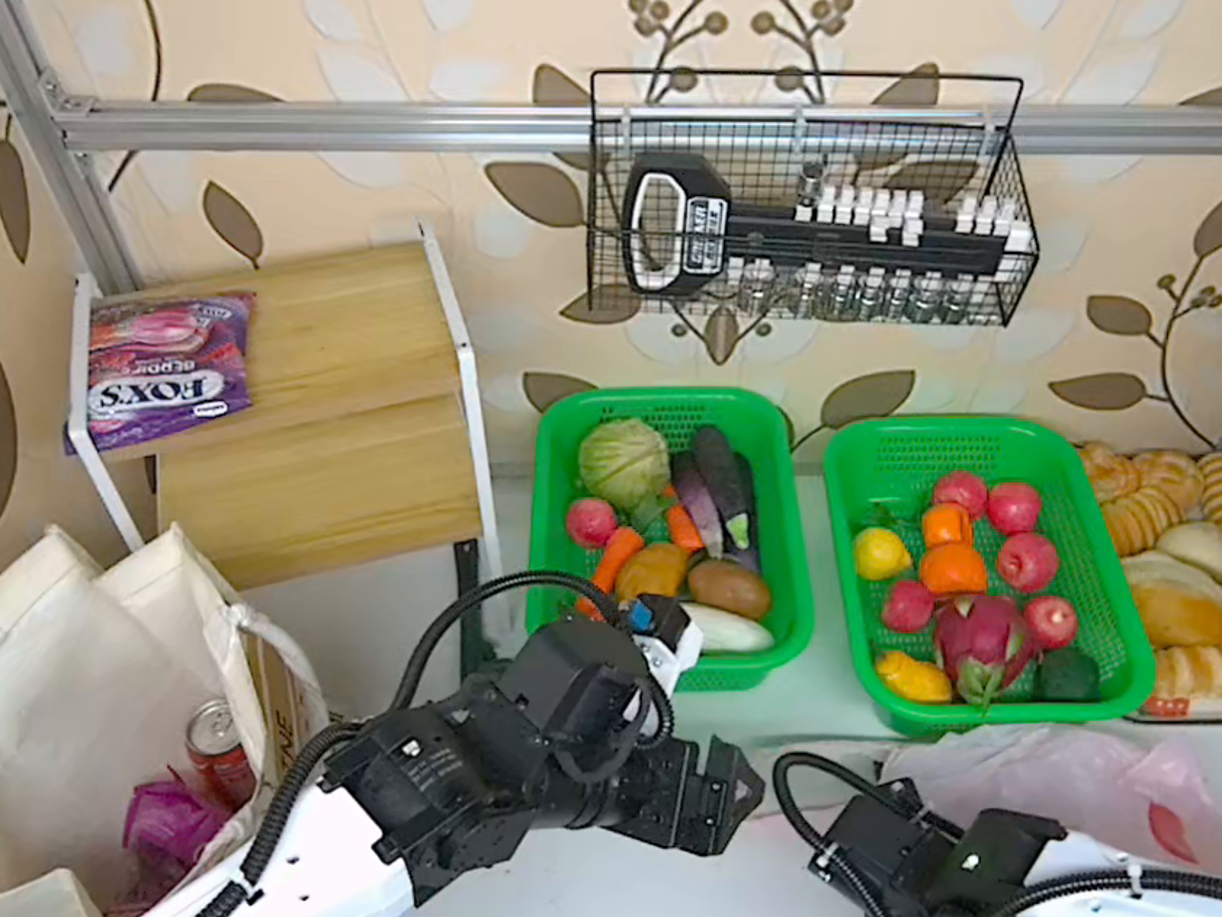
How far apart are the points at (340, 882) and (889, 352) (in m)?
0.861
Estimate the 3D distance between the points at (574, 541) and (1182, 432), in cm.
70.4
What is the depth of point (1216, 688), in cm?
101.5
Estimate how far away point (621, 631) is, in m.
0.579
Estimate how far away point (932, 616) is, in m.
1.041
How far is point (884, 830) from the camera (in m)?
0.678
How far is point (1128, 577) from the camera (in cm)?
104.6
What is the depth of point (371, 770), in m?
0.509
